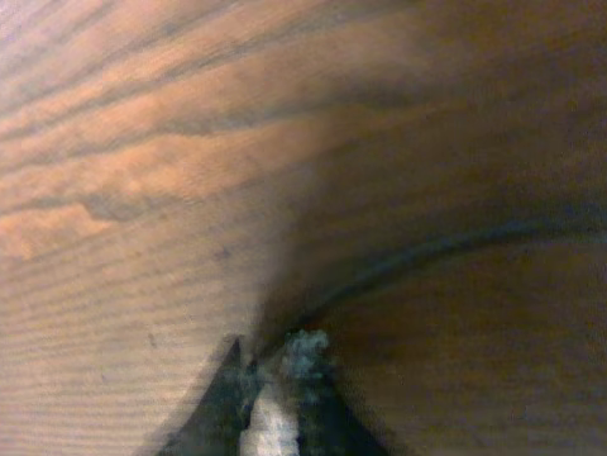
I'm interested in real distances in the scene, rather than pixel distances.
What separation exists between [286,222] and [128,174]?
54mm

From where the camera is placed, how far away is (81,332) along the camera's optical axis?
0.429ft

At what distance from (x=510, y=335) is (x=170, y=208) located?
8.6 cm

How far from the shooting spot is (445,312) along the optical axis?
0.284ft

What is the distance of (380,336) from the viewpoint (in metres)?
0.092

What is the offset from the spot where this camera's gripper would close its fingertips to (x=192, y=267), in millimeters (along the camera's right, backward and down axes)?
(-20, -16, -23)

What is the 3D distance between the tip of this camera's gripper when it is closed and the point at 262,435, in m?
0.022

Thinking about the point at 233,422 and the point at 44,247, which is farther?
the point at 44,247

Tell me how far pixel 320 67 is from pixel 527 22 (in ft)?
0.130

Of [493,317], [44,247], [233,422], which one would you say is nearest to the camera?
[233,422]

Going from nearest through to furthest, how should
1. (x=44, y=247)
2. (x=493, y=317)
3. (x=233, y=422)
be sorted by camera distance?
(x=233, y=422) < (x=493, y=317) < (x=44, y=247)

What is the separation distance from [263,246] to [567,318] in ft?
0.206

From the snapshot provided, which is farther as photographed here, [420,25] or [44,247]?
[44,247]

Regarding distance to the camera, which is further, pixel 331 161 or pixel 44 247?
pixel 44 247

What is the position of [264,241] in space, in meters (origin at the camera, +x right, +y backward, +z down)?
(-0.010, -0.102, 0.003)

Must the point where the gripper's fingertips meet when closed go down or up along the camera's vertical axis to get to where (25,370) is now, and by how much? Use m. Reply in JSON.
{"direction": "down", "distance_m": 0.020}

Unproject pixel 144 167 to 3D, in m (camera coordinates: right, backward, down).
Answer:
(-0.046, -0.115, -0.017)

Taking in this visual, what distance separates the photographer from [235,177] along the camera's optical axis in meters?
0.103

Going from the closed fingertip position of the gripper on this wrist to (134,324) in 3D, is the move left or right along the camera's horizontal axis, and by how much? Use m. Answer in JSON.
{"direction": "left", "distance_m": 0.041}

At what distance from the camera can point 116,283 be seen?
0.401 feet

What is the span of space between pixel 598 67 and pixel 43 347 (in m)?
0.173

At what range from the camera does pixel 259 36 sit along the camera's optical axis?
98mm

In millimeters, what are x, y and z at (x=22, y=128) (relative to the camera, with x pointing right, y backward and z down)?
(-101, -136, -36)

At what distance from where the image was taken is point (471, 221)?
8.4cm

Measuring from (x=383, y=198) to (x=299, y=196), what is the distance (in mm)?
20

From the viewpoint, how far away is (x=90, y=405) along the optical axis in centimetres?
13.1

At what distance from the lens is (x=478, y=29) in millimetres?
81
